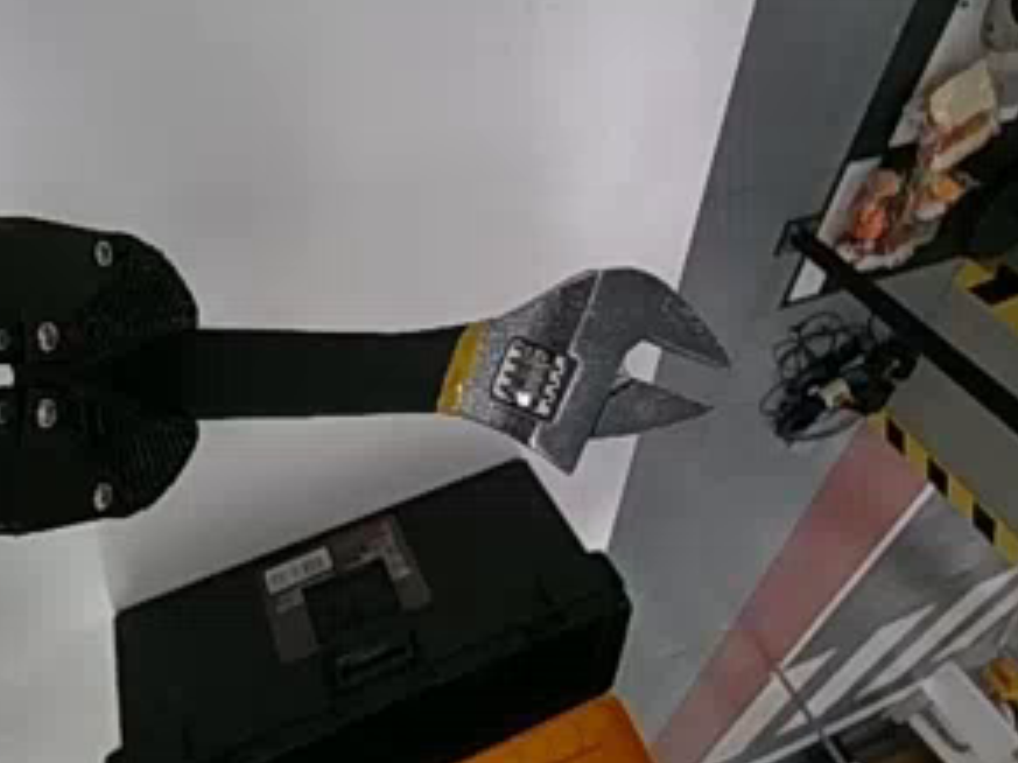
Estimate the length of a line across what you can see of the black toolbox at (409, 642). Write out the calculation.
Real size: about 34.3 cm
Edge pixels: (111, 757), (611, 565)
Size in pixels = sqrt((611 - 111)^2 + (757 - 565)^2) = 536 px
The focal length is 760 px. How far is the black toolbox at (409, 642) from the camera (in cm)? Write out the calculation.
Distance = focal length * real size / size in pixels = 760 * 34.3 / 536 = 48.6 cm
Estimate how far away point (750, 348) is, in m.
2.091
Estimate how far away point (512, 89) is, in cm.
38.0
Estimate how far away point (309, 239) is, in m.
0.396
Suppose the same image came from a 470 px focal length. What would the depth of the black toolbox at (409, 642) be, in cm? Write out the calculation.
Distance = focal length * real size / size in pixels = 470 * 34.3 / 536 = 30.1 cm
